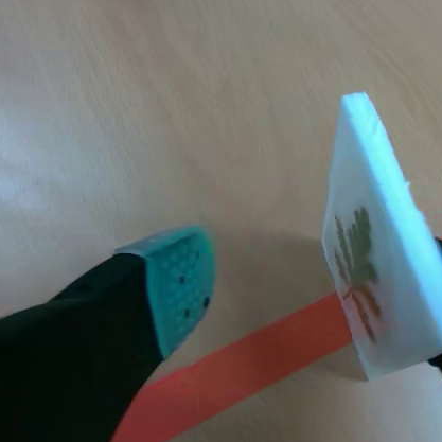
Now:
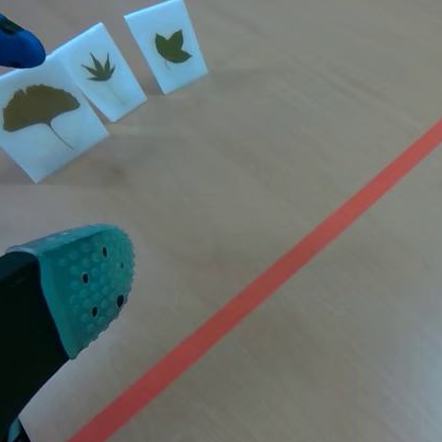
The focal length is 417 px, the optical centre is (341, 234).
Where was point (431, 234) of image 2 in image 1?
out of view
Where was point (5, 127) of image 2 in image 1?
out of view
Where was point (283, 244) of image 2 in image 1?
hidden
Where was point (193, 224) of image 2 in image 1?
[246, 125]
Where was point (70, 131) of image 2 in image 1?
out of view
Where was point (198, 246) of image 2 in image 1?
[246, 173]
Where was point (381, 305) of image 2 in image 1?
out of view
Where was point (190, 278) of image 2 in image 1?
[214, 233]
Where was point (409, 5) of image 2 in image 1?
out of view
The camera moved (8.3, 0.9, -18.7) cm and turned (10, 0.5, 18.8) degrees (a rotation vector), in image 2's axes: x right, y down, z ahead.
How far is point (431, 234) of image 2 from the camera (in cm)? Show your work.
Match in image 1: out of view, so can't triangulate
Depth ≈ 36.9 cm
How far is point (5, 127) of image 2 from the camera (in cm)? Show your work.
Match in image 1: out of view, so can't triangulate
Depth ≈ 39.8 cm
